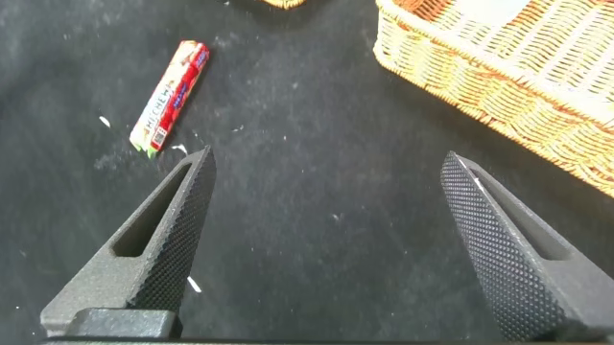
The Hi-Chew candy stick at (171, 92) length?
The length of the Hi-Chew candy stick at (171, 92) is about 13.1 centimeters.
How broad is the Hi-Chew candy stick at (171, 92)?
To fit around the Hi-Chew candy stick at (171, 92), the fingers should spread 3.1 centimeters.
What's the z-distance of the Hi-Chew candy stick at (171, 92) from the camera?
From the viewpoint of this photo, the Hi-Chew candy stick at (171, 92) is 32.1 centimeters away.
